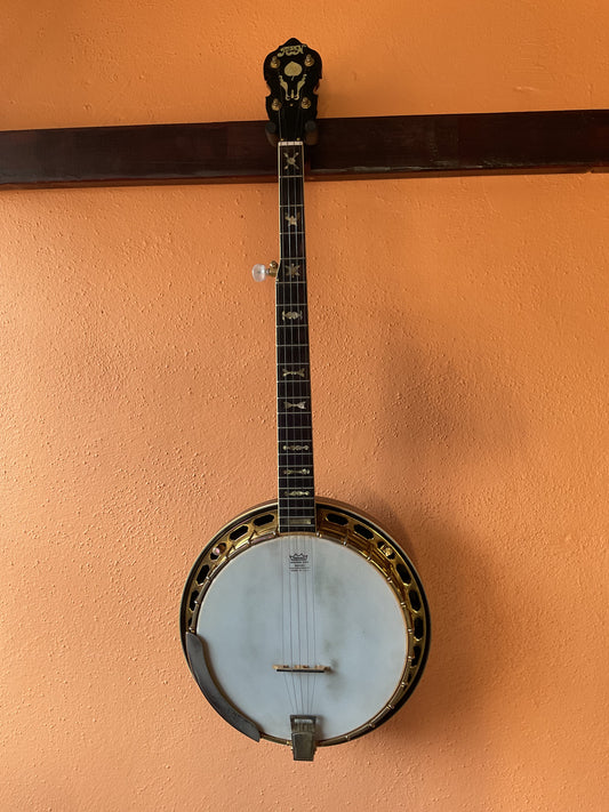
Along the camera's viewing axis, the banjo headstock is 93.4 cm out.
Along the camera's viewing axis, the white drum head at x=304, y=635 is 93.9 cm out.
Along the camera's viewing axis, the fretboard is 92.1 cm out.
